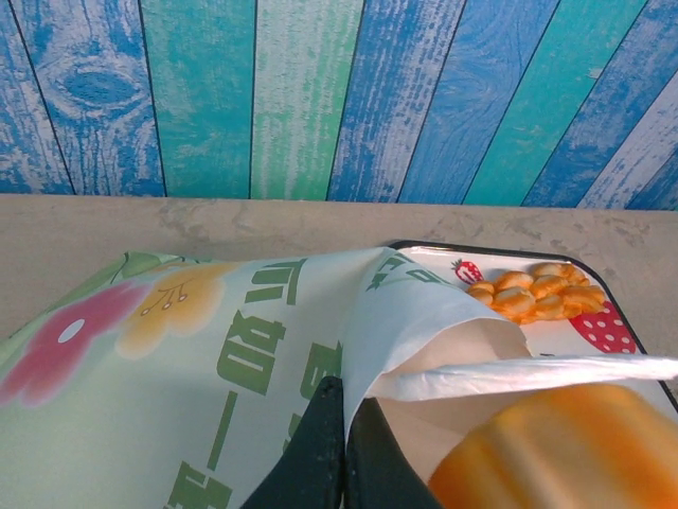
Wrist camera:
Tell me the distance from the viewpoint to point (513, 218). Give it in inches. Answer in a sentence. From the viewpoint of this photo, point (513, 218) is 21.5 in away.
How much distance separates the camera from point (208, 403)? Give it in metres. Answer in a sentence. The estimated depth of point (208, 403) from the camera is 0.140 m.
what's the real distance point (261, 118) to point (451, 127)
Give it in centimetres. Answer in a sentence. Taking depth into account, point (261, 118) and point (451, 127) are 21.7 cm apart.
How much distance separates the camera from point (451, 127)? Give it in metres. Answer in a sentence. Point (451, 127) lies at roughly 0.478 m from the camera.
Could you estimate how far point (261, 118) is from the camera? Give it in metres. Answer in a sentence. Looking through the camera, point (261, 118) is about 0.431 m away.
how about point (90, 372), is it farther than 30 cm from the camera No
